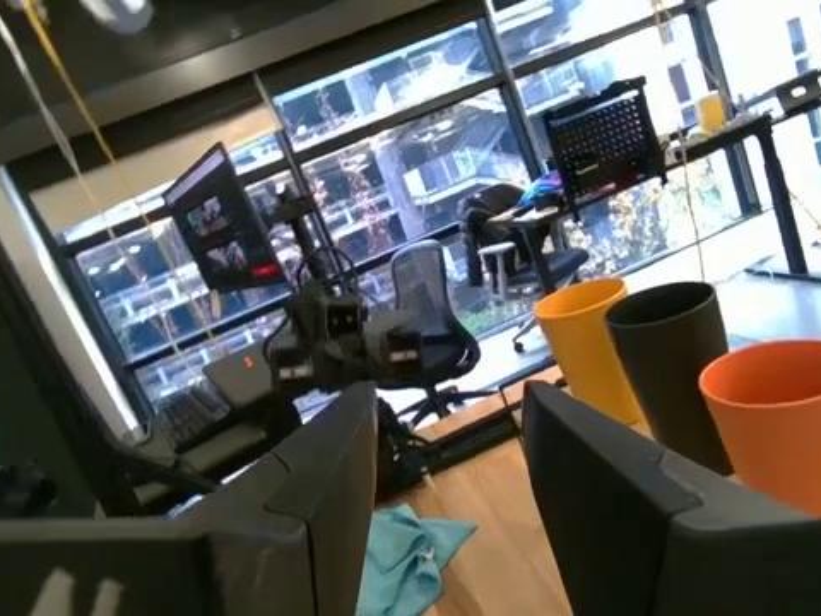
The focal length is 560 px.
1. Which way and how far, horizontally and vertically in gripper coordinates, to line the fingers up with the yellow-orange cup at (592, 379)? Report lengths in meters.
0.16 meters right, 0.17 meters down
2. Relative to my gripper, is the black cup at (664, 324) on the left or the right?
right
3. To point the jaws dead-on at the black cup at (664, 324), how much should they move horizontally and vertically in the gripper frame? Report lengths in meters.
0.16 meters right, 0.08 meters down
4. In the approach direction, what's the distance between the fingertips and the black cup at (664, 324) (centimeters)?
25 centimeters
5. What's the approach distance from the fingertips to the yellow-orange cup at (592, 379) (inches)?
14 inches
